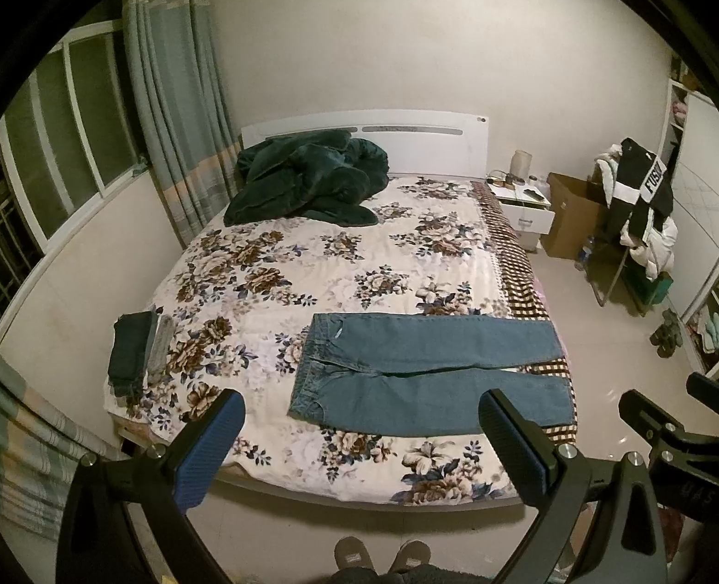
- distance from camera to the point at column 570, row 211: 155 cm
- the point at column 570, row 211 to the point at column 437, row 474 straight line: 193 cm
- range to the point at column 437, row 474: 60 cm
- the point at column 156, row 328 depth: 87 cm
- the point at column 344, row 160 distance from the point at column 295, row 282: 79 cm
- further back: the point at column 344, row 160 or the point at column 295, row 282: the point at column 344, row 160
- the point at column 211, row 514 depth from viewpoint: 79 cm
